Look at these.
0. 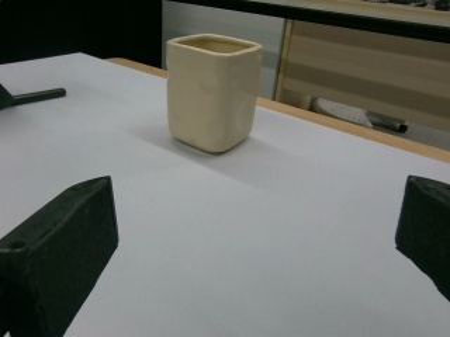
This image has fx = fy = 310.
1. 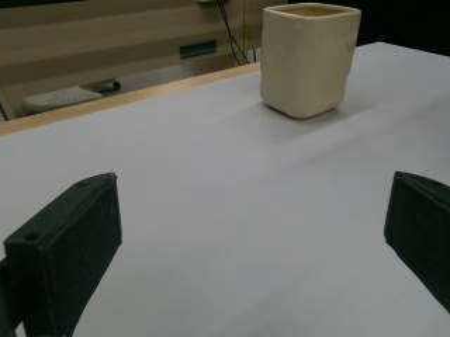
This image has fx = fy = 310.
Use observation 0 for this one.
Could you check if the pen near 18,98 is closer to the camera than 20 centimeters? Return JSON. {"result": false}
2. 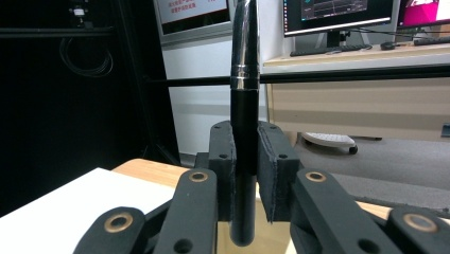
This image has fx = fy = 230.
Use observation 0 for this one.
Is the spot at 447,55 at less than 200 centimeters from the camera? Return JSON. {"result": true}
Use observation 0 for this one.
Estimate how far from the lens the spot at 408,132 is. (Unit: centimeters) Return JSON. {"result_cm": 187.5}
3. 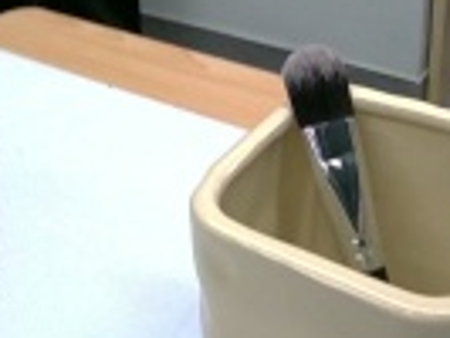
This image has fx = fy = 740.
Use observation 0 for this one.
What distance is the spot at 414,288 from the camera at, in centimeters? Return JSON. {"result_cm": 20.1}
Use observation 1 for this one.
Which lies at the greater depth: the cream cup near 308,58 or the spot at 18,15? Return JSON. {"result": "spot at 18,15"}
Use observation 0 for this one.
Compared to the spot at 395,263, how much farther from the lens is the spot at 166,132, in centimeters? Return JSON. {"result_cm": 15.3}
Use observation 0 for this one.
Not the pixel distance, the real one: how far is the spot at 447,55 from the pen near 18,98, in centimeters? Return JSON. {"result_cm": 134.9}
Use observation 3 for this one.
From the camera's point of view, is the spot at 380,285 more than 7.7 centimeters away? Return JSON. {"result": true}
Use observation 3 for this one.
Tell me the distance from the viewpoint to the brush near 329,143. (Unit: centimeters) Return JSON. {"result_cm": 21.8}
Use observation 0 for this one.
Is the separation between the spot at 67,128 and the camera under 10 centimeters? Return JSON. {"result": false}
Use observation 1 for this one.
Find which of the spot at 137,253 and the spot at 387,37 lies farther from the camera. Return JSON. {"result": "spot at 387,37"}
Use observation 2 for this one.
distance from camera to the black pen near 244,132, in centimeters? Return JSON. {"result_cm": 9.9}
